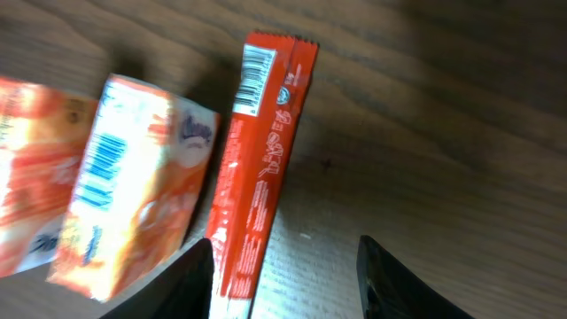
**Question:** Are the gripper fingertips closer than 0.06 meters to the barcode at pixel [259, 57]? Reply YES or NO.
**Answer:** NO.

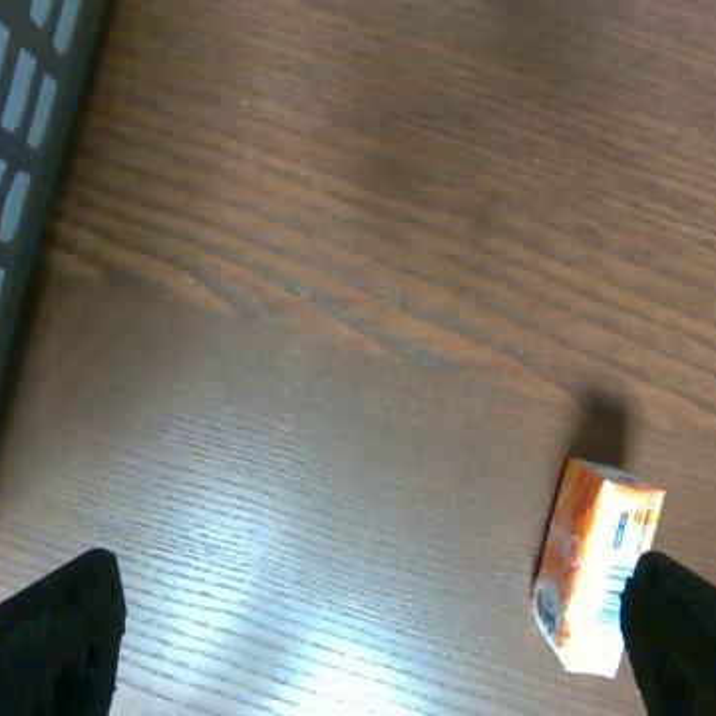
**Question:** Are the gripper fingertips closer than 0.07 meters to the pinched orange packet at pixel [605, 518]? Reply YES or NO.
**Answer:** NO.

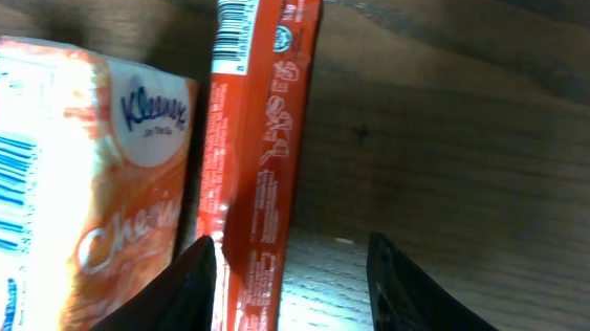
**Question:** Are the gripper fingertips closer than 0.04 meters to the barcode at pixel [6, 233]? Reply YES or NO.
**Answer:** NO.

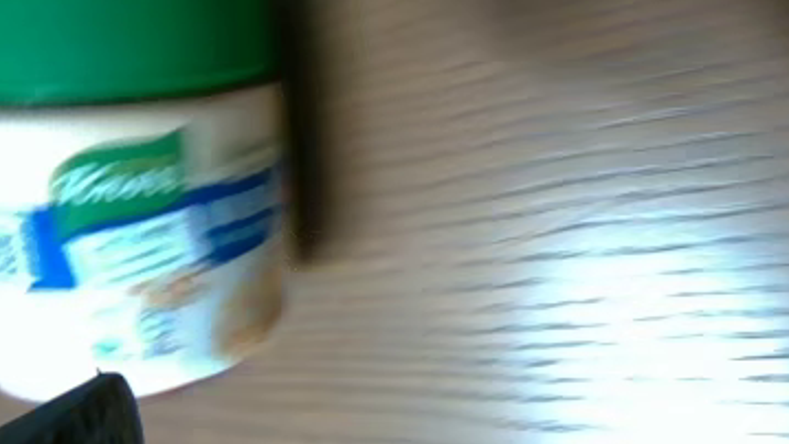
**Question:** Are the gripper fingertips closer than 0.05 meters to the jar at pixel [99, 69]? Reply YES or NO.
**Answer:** NO.

